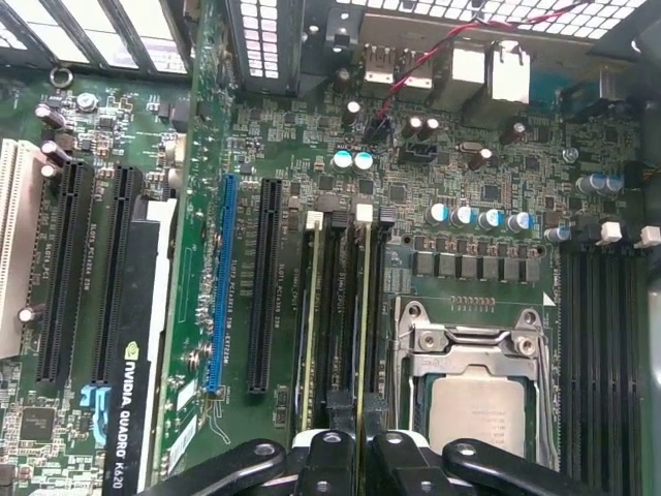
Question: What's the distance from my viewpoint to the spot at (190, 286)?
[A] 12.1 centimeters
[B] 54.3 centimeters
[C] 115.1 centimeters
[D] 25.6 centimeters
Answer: A

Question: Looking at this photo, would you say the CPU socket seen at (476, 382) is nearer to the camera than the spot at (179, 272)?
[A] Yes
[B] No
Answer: B

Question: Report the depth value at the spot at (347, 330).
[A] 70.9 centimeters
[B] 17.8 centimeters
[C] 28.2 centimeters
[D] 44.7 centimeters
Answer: B

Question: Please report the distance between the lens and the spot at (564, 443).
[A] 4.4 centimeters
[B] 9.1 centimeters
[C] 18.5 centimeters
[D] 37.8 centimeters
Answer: C

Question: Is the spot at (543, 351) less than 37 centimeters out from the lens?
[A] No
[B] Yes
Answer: B

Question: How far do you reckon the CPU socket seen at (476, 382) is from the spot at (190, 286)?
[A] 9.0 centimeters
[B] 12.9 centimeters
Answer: B

